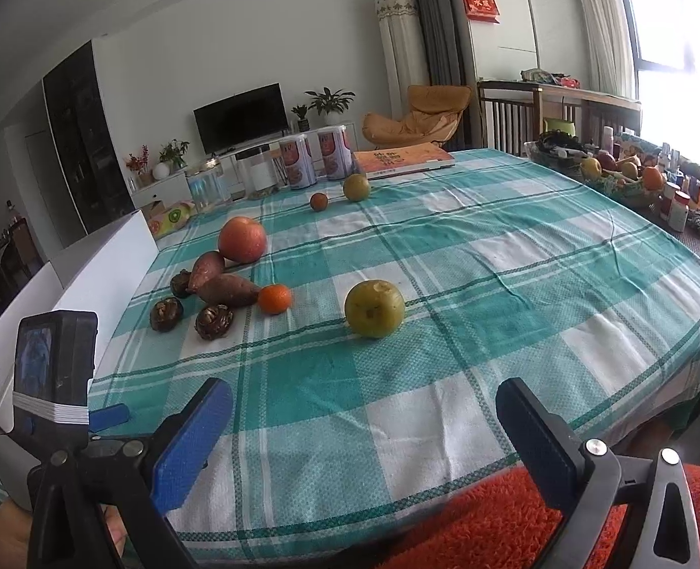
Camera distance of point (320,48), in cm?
Around 234 centimeters.

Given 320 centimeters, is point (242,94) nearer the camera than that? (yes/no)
Yes.

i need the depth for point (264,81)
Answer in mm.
Around 2422 millimeters.

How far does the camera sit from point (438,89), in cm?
Around 204 centimeters.

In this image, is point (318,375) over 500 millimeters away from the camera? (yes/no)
No.

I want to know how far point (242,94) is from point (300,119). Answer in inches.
Around 25 inches.

